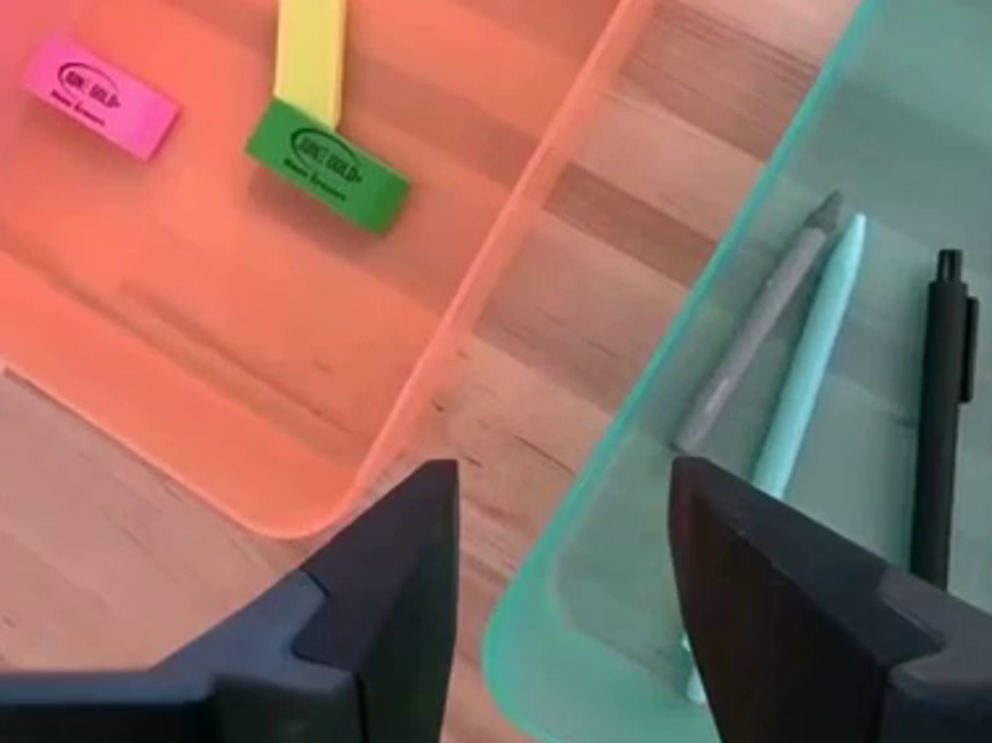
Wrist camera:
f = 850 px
### To protect a centred gripper from the green eraser at (300, 148), on which side should a bumper pad go, right or left?
left

### If the green eraser at (300, 148) were pushed sideways toward the image's middle, would it go left or right?
right

